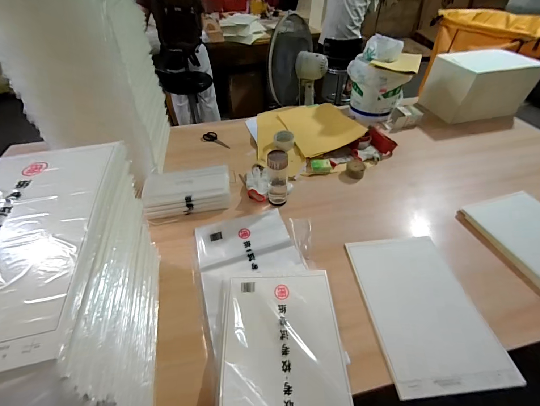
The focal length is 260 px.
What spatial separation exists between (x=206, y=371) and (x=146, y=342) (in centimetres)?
14.3

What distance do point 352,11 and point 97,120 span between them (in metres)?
2.127

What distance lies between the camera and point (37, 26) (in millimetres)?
648

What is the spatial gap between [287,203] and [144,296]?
51.4cm

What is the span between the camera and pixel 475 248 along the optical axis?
2.493 ft

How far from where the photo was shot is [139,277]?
0.556 metres

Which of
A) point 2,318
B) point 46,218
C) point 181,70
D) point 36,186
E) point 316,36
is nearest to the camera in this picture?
point 2,318

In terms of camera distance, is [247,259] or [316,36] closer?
[247,259]

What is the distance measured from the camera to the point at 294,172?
3.386 ft

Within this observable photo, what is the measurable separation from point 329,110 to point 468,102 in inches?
25.08

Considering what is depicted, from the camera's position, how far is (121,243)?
45.6 centimetres

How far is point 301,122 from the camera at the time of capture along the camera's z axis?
4.020 feet

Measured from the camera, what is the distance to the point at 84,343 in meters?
0.310

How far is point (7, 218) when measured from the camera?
0.351 m

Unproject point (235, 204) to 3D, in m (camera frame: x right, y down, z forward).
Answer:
(-0.124, 0.006, 0.914)

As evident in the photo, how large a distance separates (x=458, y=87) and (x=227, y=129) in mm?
1064

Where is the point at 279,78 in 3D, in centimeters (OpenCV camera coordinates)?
(5.6, -72.3, 149.3)

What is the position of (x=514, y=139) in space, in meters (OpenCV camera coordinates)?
(1.079, -0.278, 1.134)

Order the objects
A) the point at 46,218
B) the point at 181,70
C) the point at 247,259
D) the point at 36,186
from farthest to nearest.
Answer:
1. the point at 181,70
2. the point at 247,259
3. the point at 36,186
4. the point at 46,218

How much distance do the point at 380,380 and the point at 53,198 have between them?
27.01 inches

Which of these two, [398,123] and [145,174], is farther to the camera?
[398,123]

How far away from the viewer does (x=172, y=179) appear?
2.886 ft

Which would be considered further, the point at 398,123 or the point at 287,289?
the point at 398,123
